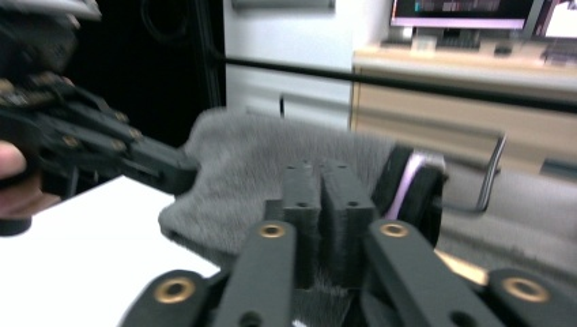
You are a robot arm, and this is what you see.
How far away does the towel at 272,164 sit from the point where this was shot? Measure in cm.
That's 18.3 centimeters.

what depth is the spot at pixel 524,154 at
Measure in cm.
That's 114.4 centimeters.

How far off is the spot at pixel 549,138 from whoever took this picture? Measure in cm.
Around 107.8 centimeters.

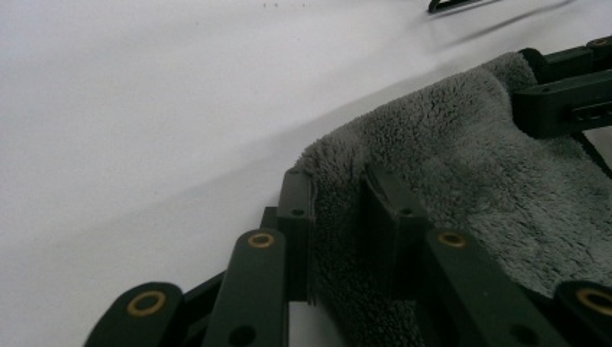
How far away does the spot at pixel 475,87 sit from the point where this was shot? Measure in cm.
That's 11.4 centimeters.

what depth is the spot at pixel 85,74 at
Measure in cm.
That's 10.7 centimeters.

How far off is the towel at 478,143 from whoever took this picture? Measure in cm.
Around 11.0 centimeters.

